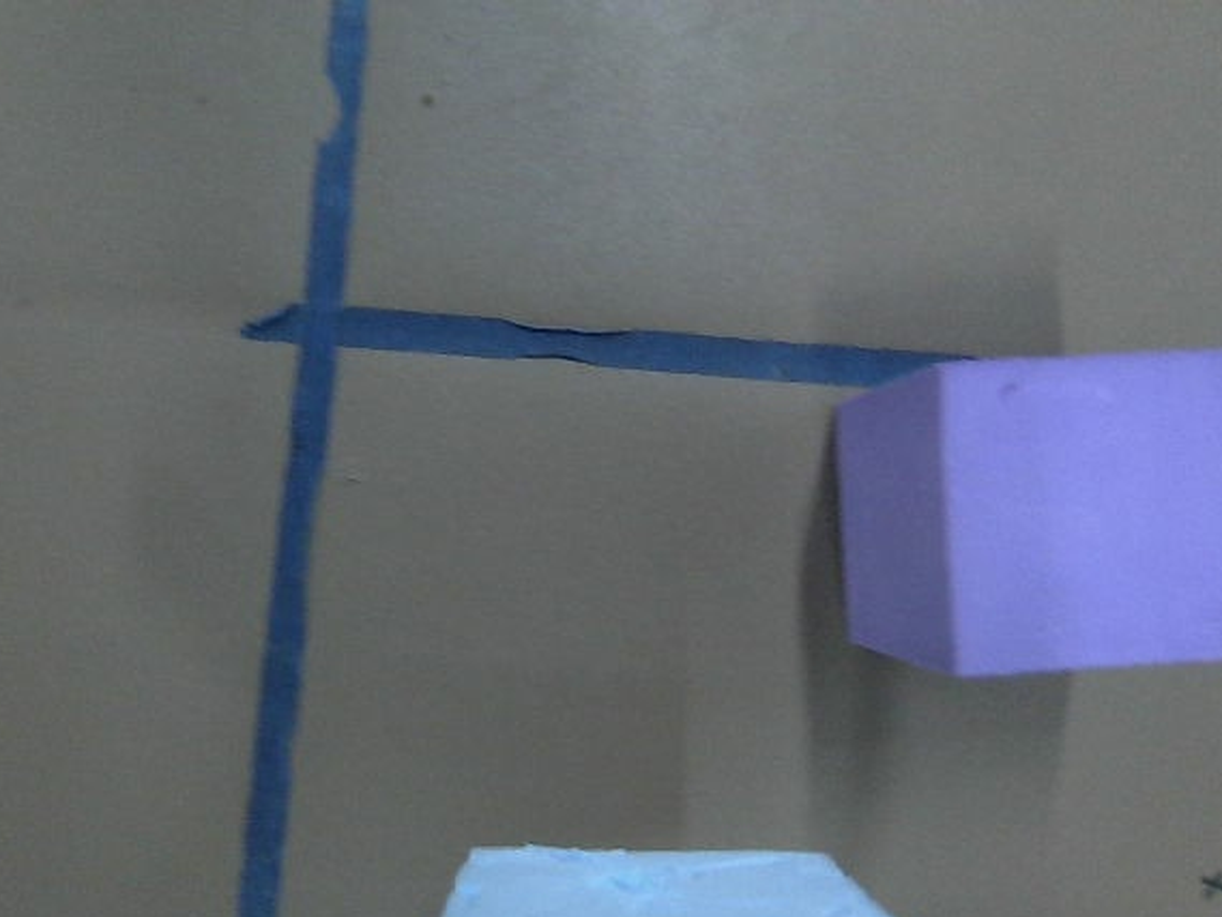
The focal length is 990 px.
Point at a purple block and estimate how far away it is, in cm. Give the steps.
Position in the image: (1038, 505)
Edges: (1035, 360), (1049, 669)
Apparent size = sqrt((1049 - 1035)^2 + (669 - 360)^2) = 309 px
Real size: about 5.8 cm
Distance from the camera = focal length * real size / apparent size = 990 * 5.8 / 309 = 18.6 cm
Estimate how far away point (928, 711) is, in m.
0.245
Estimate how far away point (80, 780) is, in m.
0.235
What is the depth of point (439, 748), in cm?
23.9
